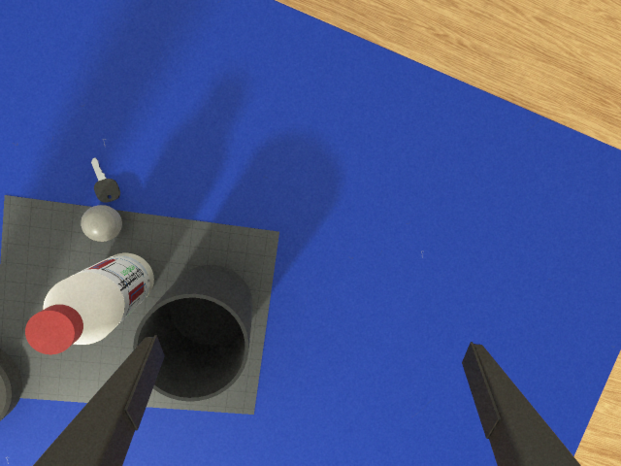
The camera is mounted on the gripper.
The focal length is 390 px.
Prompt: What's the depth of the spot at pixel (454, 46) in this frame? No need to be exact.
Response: 110 centimeters

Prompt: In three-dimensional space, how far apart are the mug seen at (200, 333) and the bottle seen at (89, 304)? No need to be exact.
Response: 15 centimeters

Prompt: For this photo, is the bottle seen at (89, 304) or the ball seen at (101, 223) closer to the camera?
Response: the bottle

